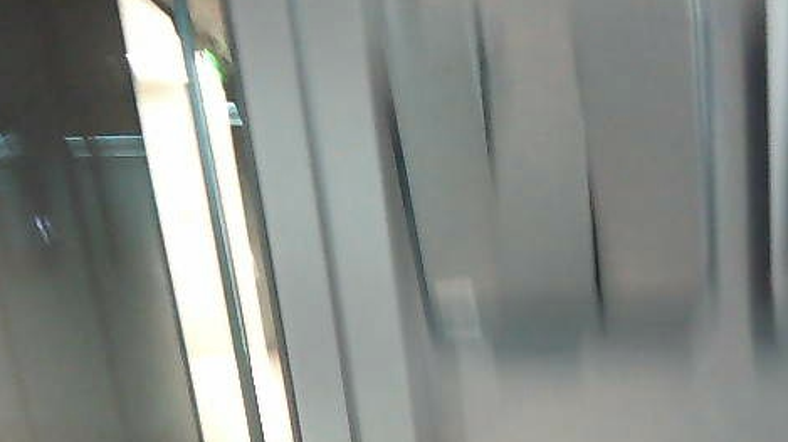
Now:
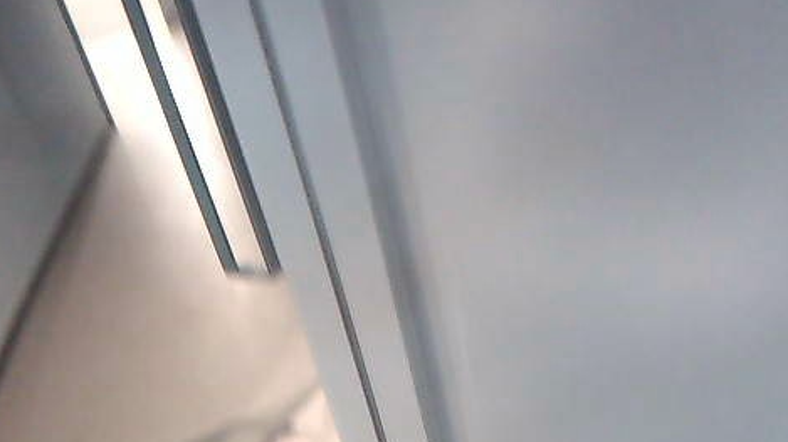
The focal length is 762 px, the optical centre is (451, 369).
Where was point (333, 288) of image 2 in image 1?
out of view
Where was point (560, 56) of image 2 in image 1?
out of view
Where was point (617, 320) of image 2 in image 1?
out of view
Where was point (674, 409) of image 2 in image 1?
out of view
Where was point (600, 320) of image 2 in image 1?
out of view
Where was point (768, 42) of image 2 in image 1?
out of view
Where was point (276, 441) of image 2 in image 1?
out of view
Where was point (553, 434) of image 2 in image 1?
out of view
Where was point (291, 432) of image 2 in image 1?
out of view
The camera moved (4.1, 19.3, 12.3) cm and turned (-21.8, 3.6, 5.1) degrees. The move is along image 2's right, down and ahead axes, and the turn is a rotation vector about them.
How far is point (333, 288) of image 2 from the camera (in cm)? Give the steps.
Same point in image 1: out of view, so can't triangulate
Estimated depth ≈ 31.6 cm
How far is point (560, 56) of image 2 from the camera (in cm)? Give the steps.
Same point in image 1: out of view, so can't triangulate
Estimated depth ≈ 22.7 cm
